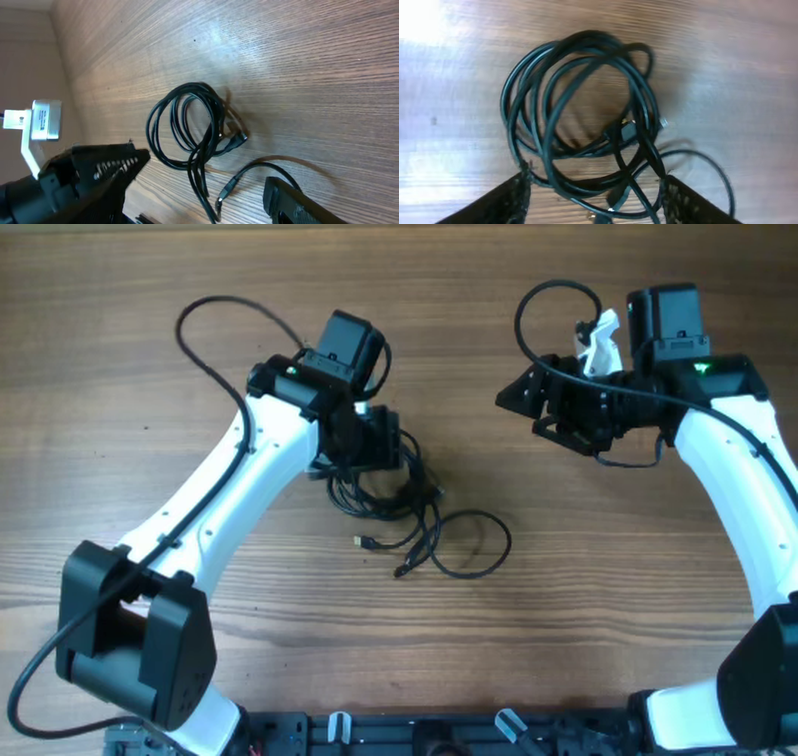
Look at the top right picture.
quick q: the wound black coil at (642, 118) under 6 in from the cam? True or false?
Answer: false
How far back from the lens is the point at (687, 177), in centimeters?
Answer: 25.9 cm
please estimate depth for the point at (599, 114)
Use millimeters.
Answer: 205 mm
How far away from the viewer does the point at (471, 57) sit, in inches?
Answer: 6.4 in
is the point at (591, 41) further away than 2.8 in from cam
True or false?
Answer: true
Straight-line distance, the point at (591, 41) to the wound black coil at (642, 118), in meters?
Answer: 0.090 m
